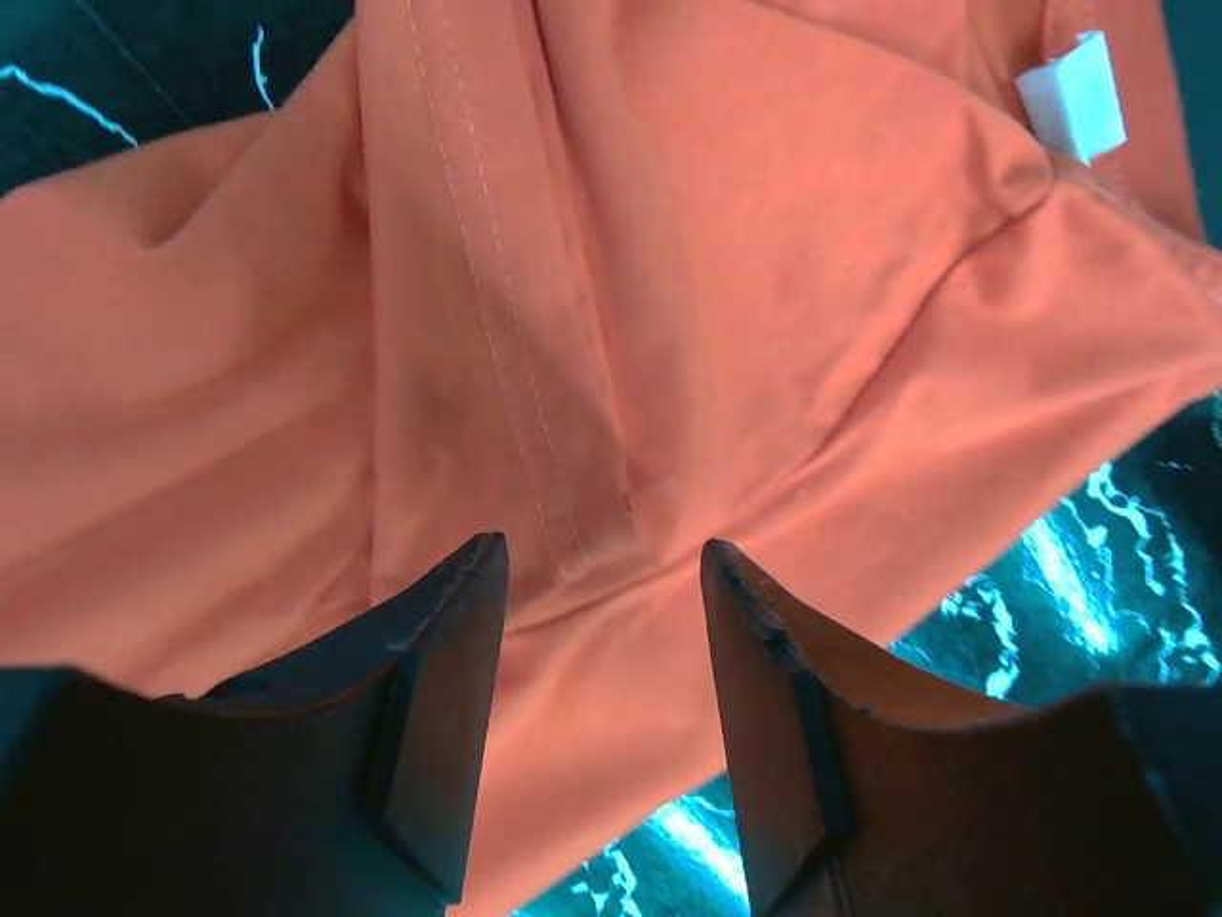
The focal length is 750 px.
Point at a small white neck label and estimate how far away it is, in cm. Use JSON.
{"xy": [1072, 96], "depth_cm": 16.9}
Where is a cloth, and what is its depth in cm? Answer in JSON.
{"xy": [617, 285], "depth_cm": 15.5}
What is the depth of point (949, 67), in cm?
17.2
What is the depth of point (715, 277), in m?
0.165
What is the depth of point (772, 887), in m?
0.093
